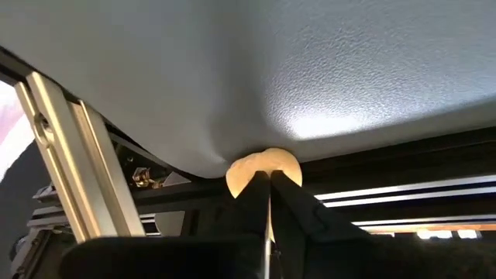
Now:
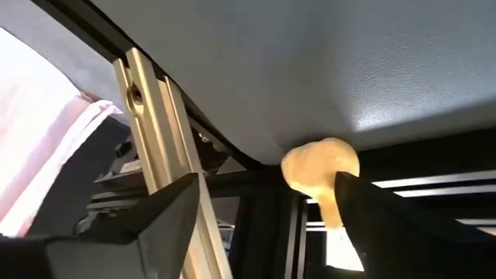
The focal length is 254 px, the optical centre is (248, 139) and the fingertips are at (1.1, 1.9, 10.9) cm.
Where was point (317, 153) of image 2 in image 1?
[258, 163]
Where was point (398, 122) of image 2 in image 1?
[339, 133]
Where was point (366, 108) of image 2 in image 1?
[305, 120]
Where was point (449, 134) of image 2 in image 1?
[392, 143]
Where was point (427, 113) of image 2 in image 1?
[367, 125]
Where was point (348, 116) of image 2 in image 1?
[287, 128]
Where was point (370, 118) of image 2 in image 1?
[310, 129]
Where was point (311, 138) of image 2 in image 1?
[252, 149]
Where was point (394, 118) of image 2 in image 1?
[335, 129]
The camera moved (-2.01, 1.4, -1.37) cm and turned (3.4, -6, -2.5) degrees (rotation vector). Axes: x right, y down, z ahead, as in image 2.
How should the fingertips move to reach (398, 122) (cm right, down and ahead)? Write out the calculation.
Match in image 1: (339, 133)
Lens distortion: small
Without the rotation = (339, 133) rotated by (-3.4, 6, 2.5) degrees = (370, 153)
Shift in y = 153 − 122 = 31 px
Pixels from centre = 153 − 139 = 14 px
Depth = (focal length × move down − pixels from centre × move ahead) / shift = (254 × 1.4 − 14 × (-1.37)) / 31 = (355.6 − (-19.18)) / 31 = 374.78 / 31 = 12.1 cm
Right of the camera = (x − centre x) × depth / focal length = (398 − 248) × 12.1 / 254 = 7.1 cm
Down from the camera = (y − centre y) × depth / focal length = (122 − 139) × 12.1 / 254 = -0.8 cm
Offset = (right, down, depth) − fingertips = (7.1, -0.8, 12.1) − (1.1, 1.9, 10.9) = (6.0, -2.7, 1.2) cm
Between the fingers? no
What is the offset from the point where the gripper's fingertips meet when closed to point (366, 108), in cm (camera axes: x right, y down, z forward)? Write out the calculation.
Match in image 1: (305, 120)
Lens distortion: small
Without the rotation = (305, 120) rotated by (-3.4, 6, 2.5) degrees = (334, 138)
Shift in x = 334 − 366 = -32 px
Pixels from centre = 334 − 248 = 86 px
Depth = (focal length × move right − pixels from centre × move ahead) / shift = (254 × (-2.01) − 86 × (-1.37)) / (-32) = (-510.54 − (-117.82)) / (-32) = -392.72 / (-32) = 12.3 cm
Right of the camera = (x − centre x) × depth / focal length = (366 − 248) × 12.3 / 254 = 5.7 cm
Down from the camera = (y − centre y) × depth / focal length = (108 − 139) × 12.3 / 254 = -1.5 cm
Offset = (right, down, depth) − fingertips = (5.7, -1.5, 12.3) − (1.1, 1.9, 10.9) = (4.6, -3.4, 1.4) cm
Between the fingers? no
